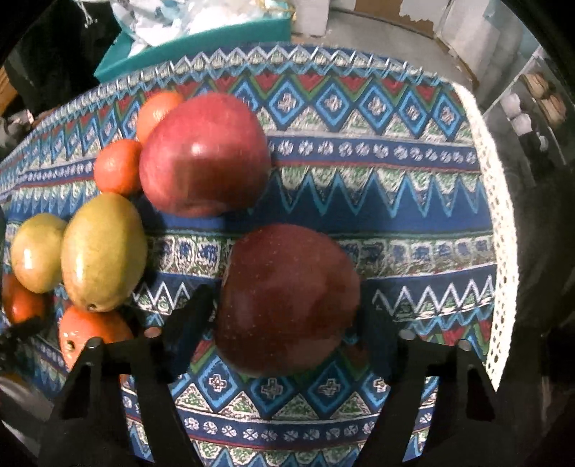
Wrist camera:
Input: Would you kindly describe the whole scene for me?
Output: Several pieces of red, yellow and orange fruit sit on a blue cloth with a colourful, ornate pattern. Two dark gripper fingers reach in from the bottom of the picture. Part of a teal container with pale, see-through plastic in it is visible at the top.
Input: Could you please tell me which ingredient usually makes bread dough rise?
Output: Yeast
Input: At what distance from the camera does point (411, 398) appear in centimeters?
Output: Approx. 4.2 centimeters
Input: closer to camera: the brighter red apple near (205, 155) or point (386, 233)?
Output: The brighter red apple near (205, 155)
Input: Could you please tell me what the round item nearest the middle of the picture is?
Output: It looks like a dark red apple.
Input: Can you measure the brighter red apple near (205, 155) to point (294, 296) in centimeters?
Output: Approx. 6.6 centimeters
Input: Find the depth of the dark red apple near (288, 295). Measure in centimeters.
Output: Approx. 8.0 centimeters
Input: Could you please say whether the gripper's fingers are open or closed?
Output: The gripper's fingers are open, with a gap between them.
